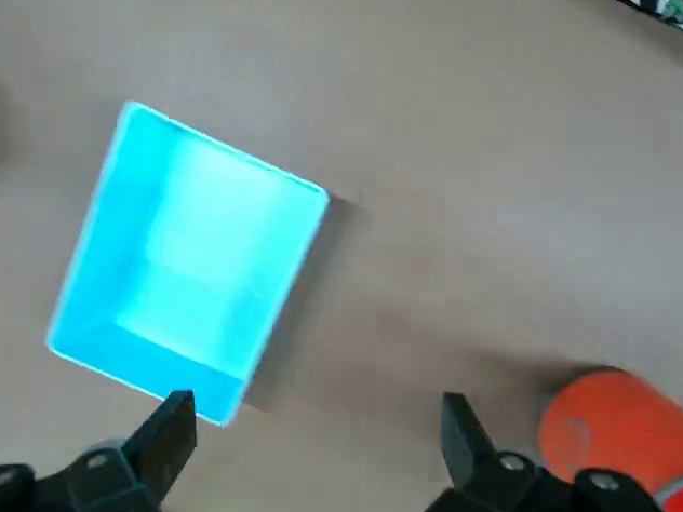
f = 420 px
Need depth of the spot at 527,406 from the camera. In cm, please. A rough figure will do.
~60 cm

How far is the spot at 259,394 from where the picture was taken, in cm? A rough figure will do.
~62 cm

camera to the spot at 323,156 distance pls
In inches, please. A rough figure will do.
~22 in

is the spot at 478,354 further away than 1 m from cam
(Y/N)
N

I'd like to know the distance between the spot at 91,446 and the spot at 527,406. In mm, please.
~666 mm

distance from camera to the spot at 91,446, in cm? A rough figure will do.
~64 cm

